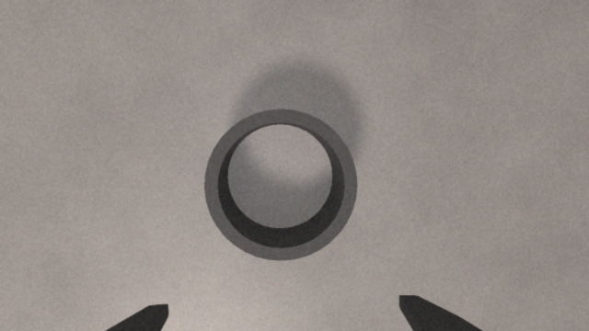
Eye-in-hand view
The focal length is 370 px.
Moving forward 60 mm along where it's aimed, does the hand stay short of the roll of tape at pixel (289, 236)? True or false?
true

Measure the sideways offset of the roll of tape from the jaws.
5 mm to the right

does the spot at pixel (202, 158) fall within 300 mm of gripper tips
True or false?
true

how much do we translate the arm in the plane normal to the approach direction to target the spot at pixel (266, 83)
11 mm to the left, 75 mm up

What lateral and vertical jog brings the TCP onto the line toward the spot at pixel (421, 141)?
102 mm to the right, 33 mm up

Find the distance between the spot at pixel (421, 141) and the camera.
about 271 mm

